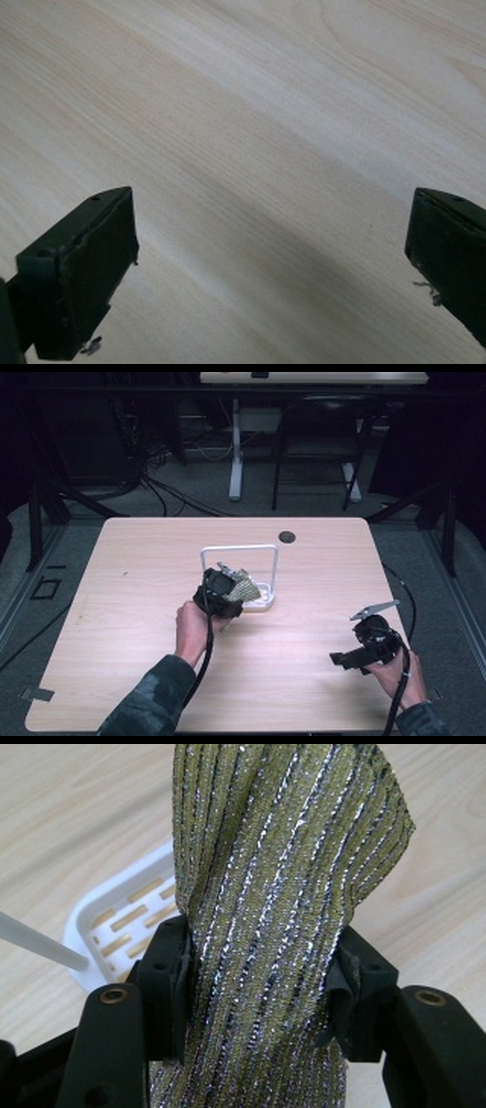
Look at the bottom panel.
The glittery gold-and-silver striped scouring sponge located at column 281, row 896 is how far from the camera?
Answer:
8.1 cm.
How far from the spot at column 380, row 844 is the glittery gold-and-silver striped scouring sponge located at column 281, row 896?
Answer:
2.8 cm.
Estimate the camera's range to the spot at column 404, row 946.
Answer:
18.3 cm.
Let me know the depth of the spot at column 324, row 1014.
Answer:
8.4 cm.
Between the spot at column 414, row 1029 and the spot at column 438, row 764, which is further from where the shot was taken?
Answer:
The spot at column 438, row 764.
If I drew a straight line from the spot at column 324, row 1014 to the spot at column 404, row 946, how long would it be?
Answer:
12.0 cm.
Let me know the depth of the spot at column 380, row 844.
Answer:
8.4 cm.
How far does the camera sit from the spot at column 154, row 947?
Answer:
8.2 cm.
